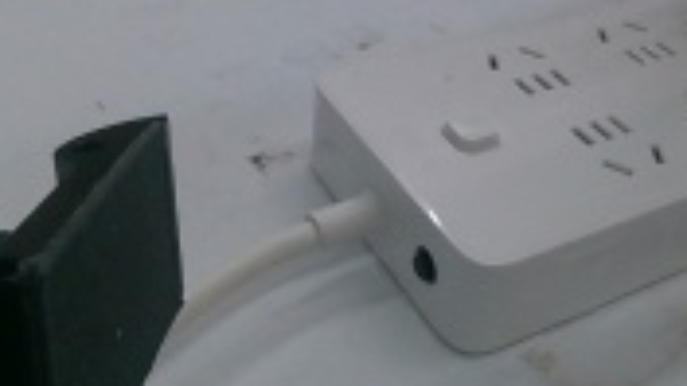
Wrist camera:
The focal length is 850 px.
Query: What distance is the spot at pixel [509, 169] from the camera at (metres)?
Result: about 0.206 metres
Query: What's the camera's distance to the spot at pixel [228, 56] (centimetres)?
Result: about 29.7 centimetres
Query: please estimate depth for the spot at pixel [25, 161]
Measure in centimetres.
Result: about 24.8 centimetres
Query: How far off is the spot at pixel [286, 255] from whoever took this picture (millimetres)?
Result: about 202 millimetres
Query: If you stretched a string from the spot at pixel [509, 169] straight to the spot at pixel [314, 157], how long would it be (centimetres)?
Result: about 6.2 centimetres
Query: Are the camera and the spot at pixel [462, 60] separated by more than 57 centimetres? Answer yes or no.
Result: no
